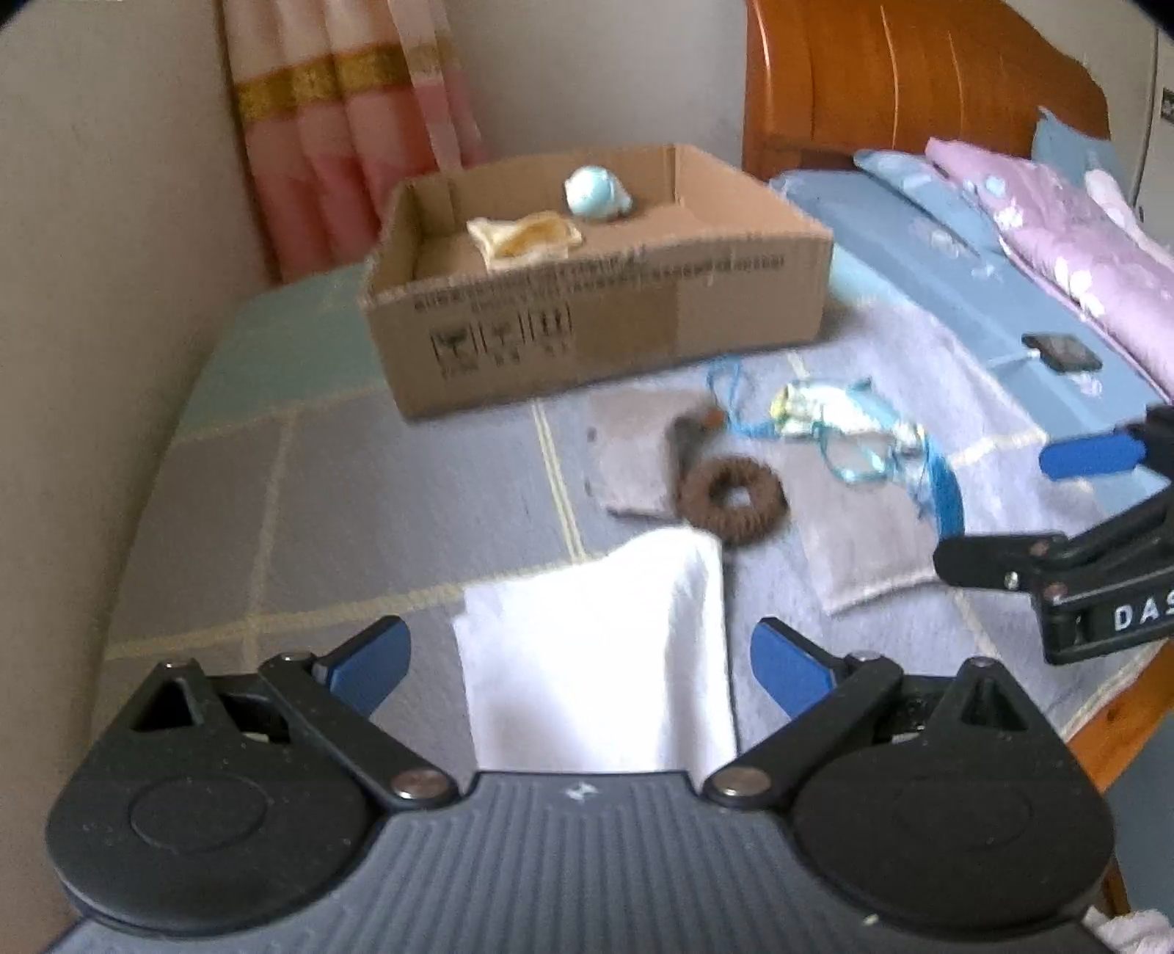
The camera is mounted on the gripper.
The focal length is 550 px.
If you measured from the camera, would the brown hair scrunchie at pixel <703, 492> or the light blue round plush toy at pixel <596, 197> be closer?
Measured from the camera, the closer of the brown hair scrunchie at pixel <703, 492> and the light blue round plush toy at pixel <596, 197> is the brown hair scrunchie.
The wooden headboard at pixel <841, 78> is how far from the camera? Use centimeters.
The wooden headboard at pixel <841, 78> lies at roughly 81.8cm from the camera.
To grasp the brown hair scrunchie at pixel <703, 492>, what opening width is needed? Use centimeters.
Side to side, the width of the brown hair scrunchie at pixel <703, 492> is about 4.3cm.
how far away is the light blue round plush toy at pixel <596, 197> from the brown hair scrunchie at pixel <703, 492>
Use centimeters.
Between the brown hair scrunchie at pixel <703, 492> and the light blue round plush toy at pixel <596, 197>, the distance is 31.0cm.
